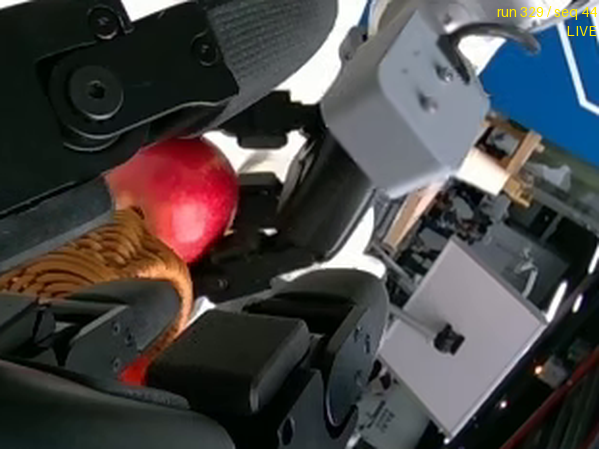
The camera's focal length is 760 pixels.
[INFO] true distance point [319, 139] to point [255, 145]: 2 in.
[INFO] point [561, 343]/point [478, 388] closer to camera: Point [478, 388].
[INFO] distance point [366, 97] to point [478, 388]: 58 in.
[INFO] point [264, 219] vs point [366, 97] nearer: Point [366, 97].
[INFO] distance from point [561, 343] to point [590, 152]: 181 in.
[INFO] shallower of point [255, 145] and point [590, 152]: Point [255, 145].
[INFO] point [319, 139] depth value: 15 in.
